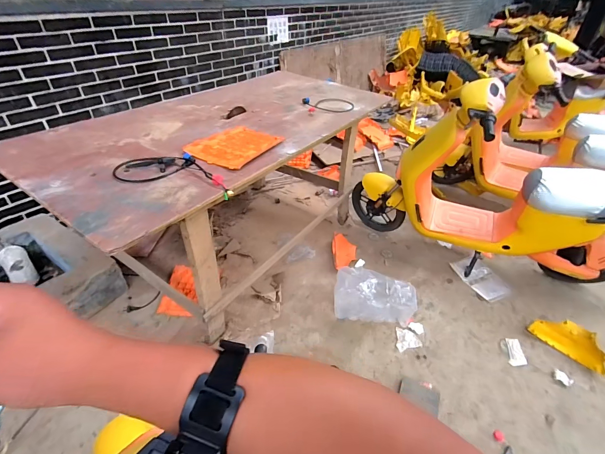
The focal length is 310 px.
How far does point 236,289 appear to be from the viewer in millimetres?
1395

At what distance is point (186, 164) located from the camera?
1.085 m

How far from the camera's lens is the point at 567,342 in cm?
140.8

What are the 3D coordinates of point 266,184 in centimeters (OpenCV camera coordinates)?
(-28.8, -34.3, 248.4)

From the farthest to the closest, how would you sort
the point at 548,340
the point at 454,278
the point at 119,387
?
the point at 454,278
the point at 548,340
the point at 119,387

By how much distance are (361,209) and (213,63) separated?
1.579 metres

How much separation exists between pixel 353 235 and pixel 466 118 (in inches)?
38.36

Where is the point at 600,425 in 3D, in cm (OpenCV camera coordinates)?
(116.2, 77.5, 119.6)

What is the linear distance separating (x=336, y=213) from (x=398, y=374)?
1070 mm

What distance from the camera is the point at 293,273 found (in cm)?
180.6

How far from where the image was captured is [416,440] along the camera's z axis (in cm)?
20.2

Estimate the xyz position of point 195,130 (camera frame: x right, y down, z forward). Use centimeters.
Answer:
(-47.2, -42.6, 135.6)

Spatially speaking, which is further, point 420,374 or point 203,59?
point 203,59

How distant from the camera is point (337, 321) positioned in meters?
1.517

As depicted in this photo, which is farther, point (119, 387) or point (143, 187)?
point (143, 187)

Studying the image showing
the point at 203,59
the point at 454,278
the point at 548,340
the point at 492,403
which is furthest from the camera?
the point at 203,59

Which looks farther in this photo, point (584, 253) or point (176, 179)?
point (584, 253)

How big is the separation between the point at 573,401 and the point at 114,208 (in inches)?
72.60

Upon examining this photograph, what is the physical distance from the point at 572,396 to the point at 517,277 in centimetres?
67.6

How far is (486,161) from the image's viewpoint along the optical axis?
219.8 cm

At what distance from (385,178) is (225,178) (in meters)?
1.064

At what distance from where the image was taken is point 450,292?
1.713 m

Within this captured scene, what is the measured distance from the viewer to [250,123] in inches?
57.66
